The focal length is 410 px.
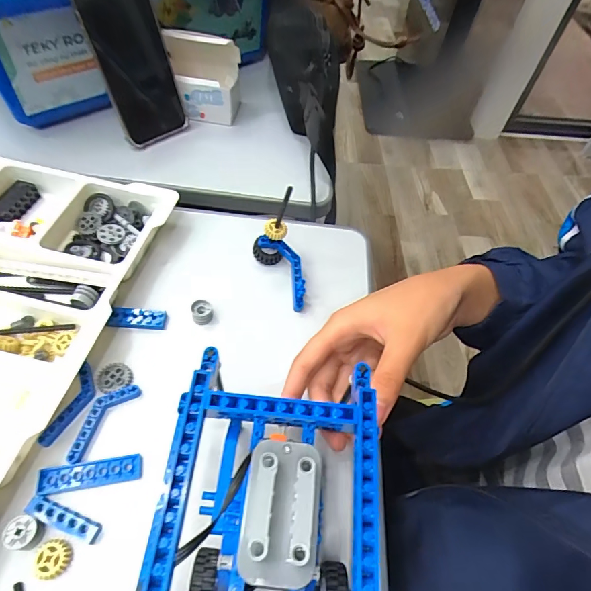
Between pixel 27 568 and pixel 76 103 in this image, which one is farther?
pixel 76 103

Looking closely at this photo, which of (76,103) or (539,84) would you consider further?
(539,84)

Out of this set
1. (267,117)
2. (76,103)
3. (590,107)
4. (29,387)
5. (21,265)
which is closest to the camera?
(29,387)

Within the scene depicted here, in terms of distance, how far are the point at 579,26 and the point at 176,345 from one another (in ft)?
5.866

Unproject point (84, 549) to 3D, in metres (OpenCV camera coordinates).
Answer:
(-0.129, 0.155, 0.248)

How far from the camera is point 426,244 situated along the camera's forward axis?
4.130 feet

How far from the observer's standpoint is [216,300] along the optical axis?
0.364 metres

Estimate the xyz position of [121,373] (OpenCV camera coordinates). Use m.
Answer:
(-0.134, 0.060, 0.311)

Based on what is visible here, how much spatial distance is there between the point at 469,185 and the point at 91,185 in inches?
55.52

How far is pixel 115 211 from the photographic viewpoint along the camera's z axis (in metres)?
0.392

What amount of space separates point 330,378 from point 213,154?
1.058 feet

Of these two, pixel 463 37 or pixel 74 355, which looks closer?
pixel 74 355

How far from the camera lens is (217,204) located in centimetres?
44.3

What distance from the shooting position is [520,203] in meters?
1.479

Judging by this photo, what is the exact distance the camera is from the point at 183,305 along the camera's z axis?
13.92 inches

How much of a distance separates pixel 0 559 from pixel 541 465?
0.331 m

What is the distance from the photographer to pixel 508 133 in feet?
5.423

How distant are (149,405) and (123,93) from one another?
799 millimetres

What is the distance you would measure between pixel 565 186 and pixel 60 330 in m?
1.746

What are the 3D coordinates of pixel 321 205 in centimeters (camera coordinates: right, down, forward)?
(2.9, -10.1, 45.5)

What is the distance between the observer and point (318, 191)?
454 millimetres

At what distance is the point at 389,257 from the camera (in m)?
1.220

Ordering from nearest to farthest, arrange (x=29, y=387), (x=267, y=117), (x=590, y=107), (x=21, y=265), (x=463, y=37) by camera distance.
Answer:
(x=29, y=387) → (x=21, y=265) → (x=267, y=117) → (x=463, y=37) → (x=590, y=107)
